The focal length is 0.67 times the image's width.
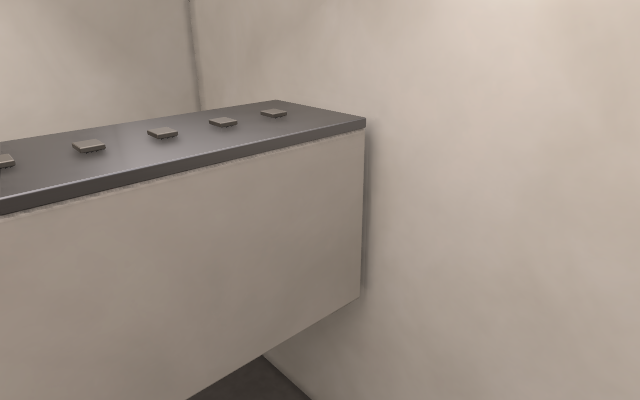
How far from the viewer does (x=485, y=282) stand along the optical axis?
43.41 inches

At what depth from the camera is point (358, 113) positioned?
1.27 metres

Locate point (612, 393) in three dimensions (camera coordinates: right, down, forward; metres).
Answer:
(0.634, 0.420, 0.939)

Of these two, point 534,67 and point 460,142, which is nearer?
point 534,67

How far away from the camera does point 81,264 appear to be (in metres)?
0.78

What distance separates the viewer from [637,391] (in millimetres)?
899

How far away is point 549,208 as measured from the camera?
3.061 ft

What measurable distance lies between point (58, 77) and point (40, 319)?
3.774 ft

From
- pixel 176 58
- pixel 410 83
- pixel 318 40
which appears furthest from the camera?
pixel 176 58

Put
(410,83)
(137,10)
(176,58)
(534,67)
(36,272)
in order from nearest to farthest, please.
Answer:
(36,272) < (534,67) < (410,83) < (137,10) < (176,58)

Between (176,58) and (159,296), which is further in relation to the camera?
(176,58)

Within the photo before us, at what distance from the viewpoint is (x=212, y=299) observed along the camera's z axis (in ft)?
3.28

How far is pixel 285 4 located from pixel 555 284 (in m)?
1.11

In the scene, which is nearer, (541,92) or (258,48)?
(541,92)

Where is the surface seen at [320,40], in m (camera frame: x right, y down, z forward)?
(0.002, -0.481, 1.307)

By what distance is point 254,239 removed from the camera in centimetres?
103.4

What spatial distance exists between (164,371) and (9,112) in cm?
114.4

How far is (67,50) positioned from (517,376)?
1797 mm

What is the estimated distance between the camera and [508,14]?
88.9cm

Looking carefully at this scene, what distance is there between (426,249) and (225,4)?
3.816 ft

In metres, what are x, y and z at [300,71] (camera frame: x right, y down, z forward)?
(-0.064, -0.419, 1.411)

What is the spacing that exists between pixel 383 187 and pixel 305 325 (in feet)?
1.52

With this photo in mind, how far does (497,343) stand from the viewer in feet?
3.69
